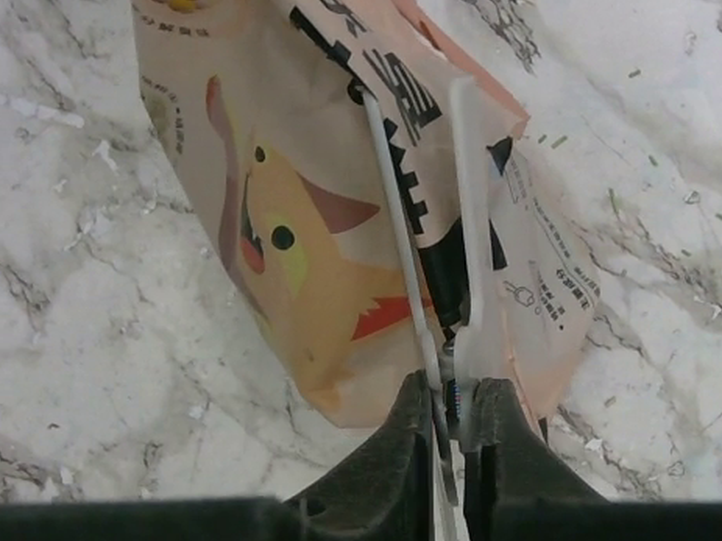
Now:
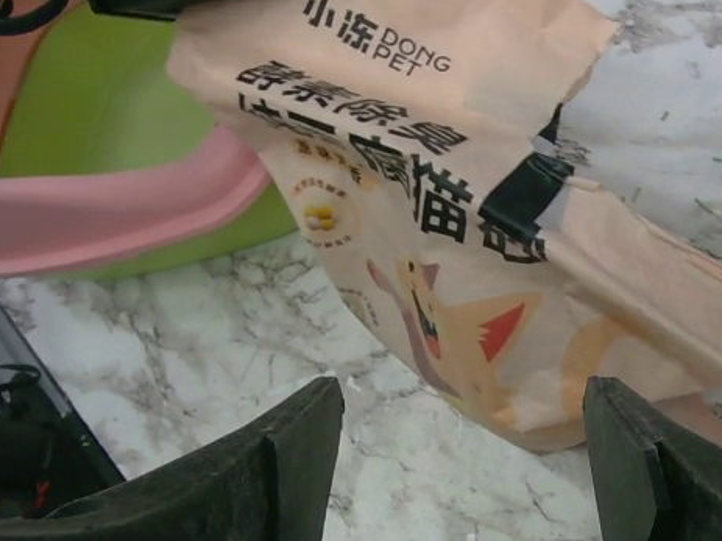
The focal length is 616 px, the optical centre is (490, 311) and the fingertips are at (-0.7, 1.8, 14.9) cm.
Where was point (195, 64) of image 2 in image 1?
out of view
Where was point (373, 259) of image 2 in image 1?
[222, 83]
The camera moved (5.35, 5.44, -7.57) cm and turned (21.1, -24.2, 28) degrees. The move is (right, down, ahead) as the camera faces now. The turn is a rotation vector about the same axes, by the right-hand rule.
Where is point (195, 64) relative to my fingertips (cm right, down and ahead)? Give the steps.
Match in image 1: out of view, so can't triangulate
Estimated depth ~ 24.8 cm
Right of the camera ~ -12.0 cm
Down from the camera ~ -10.1 cm
Offset = (right, down, depth) - fingertips = (-12.0, -10.1, 24.8) - (-0.7, 1.8, 14.9) = (-11.3, -11.9, 9.9) cm
Is that point where the fingertips would close? no
